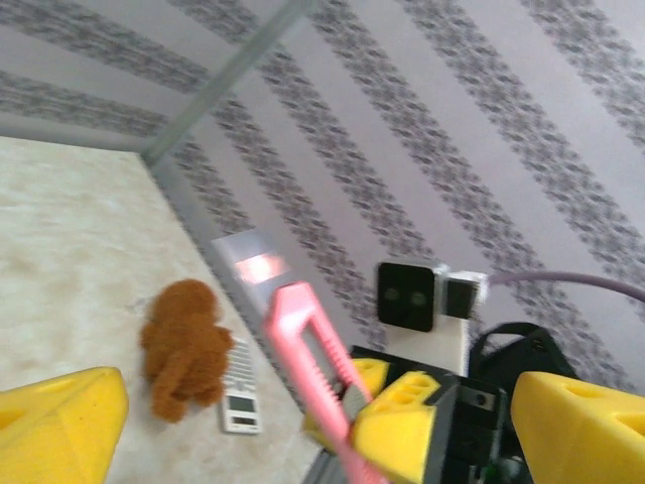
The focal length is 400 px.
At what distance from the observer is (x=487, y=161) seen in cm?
65.9

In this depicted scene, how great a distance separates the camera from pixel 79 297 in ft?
1.751

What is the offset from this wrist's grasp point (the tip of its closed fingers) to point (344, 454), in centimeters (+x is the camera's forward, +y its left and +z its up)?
(7.8, -1.2, -5.7)

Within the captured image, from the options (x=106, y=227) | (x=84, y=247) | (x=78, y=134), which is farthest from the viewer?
(x=78, y=134)

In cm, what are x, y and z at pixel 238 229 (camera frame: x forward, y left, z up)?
(84.0, 16.4, 3.4)

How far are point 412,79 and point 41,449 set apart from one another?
72.9 cm

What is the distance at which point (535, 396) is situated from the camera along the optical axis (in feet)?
0.280

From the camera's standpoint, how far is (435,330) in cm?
24.7

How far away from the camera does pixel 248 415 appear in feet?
2.075

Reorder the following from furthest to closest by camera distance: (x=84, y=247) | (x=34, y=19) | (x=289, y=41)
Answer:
(x=289, y=41) > (x=84, y=247) > (x=34, y=19)

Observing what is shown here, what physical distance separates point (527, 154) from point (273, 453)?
2.097 feet

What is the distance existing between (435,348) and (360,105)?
1.874 feet

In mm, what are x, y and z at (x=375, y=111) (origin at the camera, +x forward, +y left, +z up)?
(713, -107, 241)

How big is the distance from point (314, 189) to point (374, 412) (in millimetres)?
625

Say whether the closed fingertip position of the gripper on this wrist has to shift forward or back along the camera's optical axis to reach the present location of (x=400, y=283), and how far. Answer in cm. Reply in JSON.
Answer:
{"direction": "forward", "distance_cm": 15.4}

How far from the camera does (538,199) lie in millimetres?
639

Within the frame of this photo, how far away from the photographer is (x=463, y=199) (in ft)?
2.230

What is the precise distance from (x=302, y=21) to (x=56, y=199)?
529mm

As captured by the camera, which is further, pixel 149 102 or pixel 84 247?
pixel 149 102

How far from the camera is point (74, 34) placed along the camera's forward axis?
0.537 m

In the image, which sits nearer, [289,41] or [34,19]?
[34,19]

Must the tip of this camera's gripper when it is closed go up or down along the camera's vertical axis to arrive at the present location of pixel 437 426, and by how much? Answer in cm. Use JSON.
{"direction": "down", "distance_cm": 5.0}

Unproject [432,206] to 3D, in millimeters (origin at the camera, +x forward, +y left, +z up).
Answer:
(699, -206, 69)

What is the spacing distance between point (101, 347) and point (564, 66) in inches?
30.98

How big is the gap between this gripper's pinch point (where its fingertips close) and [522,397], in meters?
0.047

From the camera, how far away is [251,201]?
82.2 centimetres

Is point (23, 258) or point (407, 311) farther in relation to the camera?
point (23, 258)
